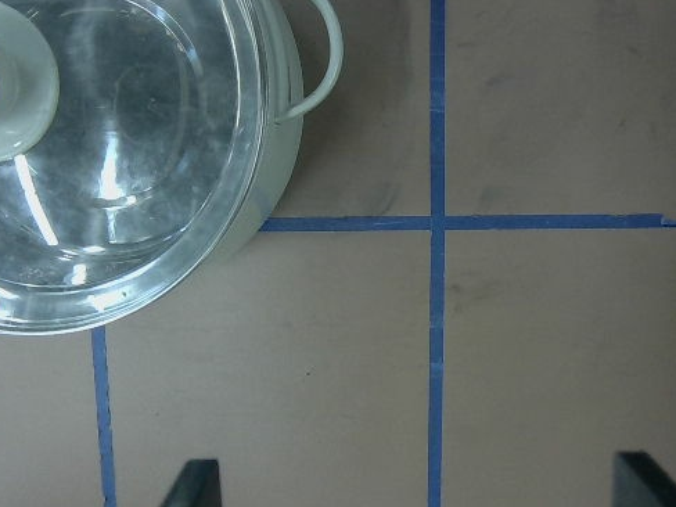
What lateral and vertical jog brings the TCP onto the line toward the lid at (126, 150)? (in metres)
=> 0.145 left; 0.086 up
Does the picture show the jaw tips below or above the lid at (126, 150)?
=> below
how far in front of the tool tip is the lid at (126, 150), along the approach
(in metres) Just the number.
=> 0.208
